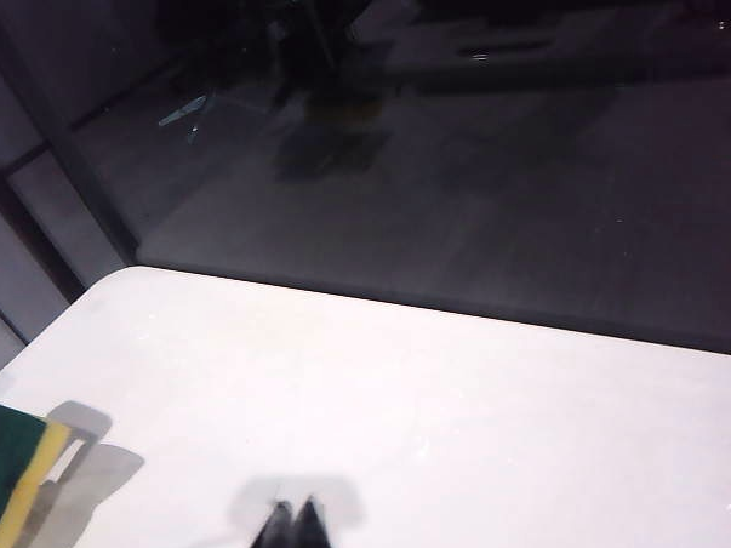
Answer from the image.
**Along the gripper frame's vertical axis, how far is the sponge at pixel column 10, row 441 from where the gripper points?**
Go 8.8 inches down.

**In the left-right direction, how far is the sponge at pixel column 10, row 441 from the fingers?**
From here, 9.6 inches to the left.

